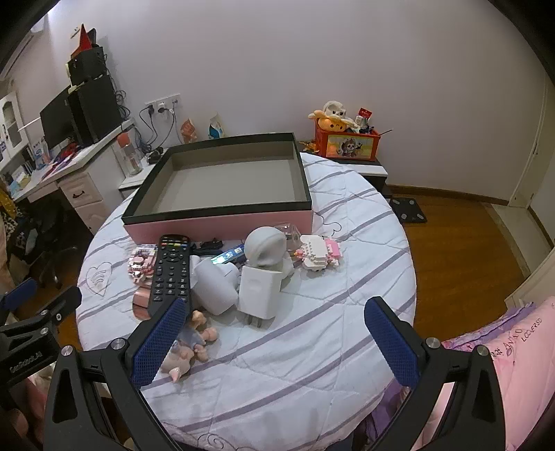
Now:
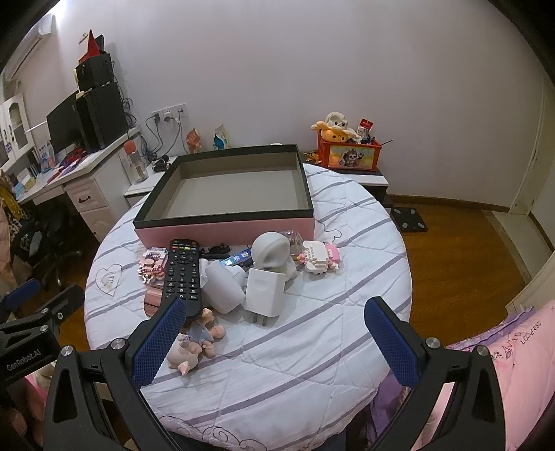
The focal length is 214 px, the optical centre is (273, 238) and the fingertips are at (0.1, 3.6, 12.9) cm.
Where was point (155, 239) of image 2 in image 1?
[145, 235]
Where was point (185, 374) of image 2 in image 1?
[177, 379]
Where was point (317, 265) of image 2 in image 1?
[316, 261]
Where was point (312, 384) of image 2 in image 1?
[310, 390]
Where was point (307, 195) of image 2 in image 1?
[305, 186]
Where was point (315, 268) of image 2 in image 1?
[313, 265]
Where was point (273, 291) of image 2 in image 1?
[268, 292]
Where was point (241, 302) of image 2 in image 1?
[234, 302]
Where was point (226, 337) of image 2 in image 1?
[219, 340]
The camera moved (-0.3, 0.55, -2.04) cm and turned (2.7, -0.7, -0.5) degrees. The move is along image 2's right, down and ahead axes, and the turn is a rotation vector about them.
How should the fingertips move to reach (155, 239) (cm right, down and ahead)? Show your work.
In image 1: (145, 235)
Lens distortion: too large to triangulate
Depth ~ 30.9 cm
Right of the camera ~ -19.0 cm
Down from the camera ~ 0.2 cm
Offset = (right, down, depth) - fingertips = (-19.0, 0.2, 30.9) - (0.1, 3.6, 12.9) = (-19.1, -3.4, 18.0) cm
Between the fingers? no
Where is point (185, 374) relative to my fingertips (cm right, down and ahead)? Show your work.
In image 1: (177, 379)
Lens distortion: too large to triangulate
Depth ~ 17.4 cm
Right of the camera ~ -9.0 cm
Down from the camera ~ 14.0 cm
Offset = (right, down, depth) - fingertips = (-9.0, 14.0, 17.4) - (0.1, 3.6, 12.9) = (-9.1, 10.4, 4.5) cm
Between the fingers? no
